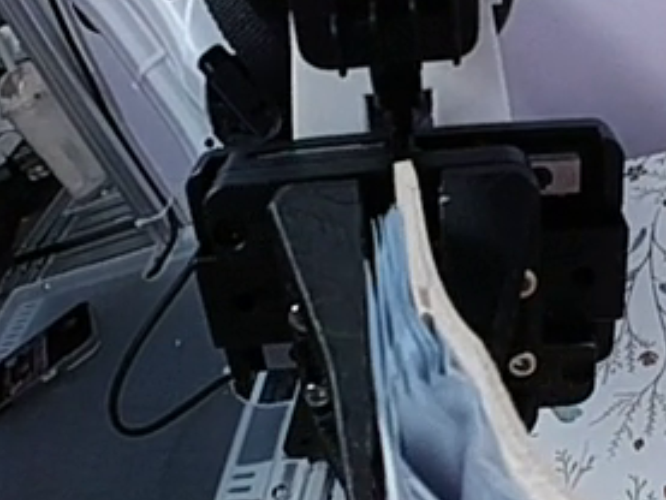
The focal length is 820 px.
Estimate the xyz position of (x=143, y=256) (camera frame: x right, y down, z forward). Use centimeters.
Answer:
(-19.5, 0.5, 82.7)

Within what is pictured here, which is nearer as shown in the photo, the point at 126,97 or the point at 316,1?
the point at 316,1

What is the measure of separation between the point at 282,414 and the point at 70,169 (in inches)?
22.51

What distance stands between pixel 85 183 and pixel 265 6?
819 mm

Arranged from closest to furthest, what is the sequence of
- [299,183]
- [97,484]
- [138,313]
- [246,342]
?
[299,183], [246,342], [97,484], [138,313]

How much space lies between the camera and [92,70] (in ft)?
2.381

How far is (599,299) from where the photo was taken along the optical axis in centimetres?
18.8

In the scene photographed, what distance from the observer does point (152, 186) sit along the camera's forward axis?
2.609ft

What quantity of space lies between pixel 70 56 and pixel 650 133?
1.689 ft

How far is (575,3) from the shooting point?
60.4 cm

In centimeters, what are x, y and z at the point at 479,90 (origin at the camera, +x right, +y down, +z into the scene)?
(3.4, -3.8, 18.7)

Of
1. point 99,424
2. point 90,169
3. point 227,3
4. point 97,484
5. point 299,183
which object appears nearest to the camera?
point 299,183

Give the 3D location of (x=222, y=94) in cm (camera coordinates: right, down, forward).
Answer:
(-4.3, -5.9, 31.0)

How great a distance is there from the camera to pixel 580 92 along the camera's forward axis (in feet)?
2.137

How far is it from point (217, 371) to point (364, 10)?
19.56 inches

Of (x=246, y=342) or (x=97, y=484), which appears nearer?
(x=246, y=342)

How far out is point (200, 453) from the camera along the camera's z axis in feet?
1.828

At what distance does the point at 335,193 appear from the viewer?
0.167 metres

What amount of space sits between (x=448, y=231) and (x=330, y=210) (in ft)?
0.078

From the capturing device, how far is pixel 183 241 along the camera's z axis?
807 millimetres

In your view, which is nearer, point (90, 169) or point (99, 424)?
point (99, 424)

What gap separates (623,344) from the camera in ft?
1.535

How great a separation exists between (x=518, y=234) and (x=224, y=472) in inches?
16.46
